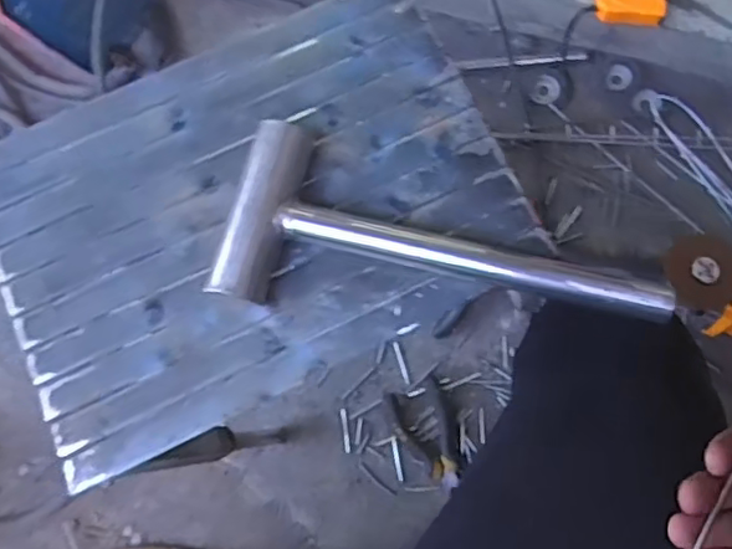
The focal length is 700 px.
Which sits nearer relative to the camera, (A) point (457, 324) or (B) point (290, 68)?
(B) point (290, 68)

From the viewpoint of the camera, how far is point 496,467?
0.449 meters

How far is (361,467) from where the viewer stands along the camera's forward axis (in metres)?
0.855

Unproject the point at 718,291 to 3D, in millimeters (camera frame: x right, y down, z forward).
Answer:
(389, 20, 720)

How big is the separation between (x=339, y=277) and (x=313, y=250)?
0.029m

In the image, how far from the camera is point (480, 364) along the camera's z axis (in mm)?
849

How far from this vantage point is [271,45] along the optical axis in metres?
0.545

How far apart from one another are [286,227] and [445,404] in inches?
17.13

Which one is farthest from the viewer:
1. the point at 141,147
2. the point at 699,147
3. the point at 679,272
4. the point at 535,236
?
the point at 699,147

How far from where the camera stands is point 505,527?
0.427 metres

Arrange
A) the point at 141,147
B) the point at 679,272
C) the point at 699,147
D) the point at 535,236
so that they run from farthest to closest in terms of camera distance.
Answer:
the point at 699,147 → the point at 679,272 → the point at 141,147 → the point at 535,236

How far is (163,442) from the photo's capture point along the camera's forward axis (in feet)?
1.624

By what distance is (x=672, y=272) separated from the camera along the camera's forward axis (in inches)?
28.43

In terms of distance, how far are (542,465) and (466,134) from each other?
0.762ft

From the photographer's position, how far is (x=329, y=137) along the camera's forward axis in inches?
20.27

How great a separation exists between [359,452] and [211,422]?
39.6 cm

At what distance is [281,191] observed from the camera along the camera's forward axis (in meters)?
0.482

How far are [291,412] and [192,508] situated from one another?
0.501 feet

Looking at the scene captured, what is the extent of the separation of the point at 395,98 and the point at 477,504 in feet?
0.940

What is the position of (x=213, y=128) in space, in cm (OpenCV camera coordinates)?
(-10.5, -10.6, 53.4)

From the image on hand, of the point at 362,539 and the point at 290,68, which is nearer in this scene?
the point at 290,68

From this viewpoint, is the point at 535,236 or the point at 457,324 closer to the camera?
the point at 535,236

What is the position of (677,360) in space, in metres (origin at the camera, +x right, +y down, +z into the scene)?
(0.232, 0.065, 0.493)
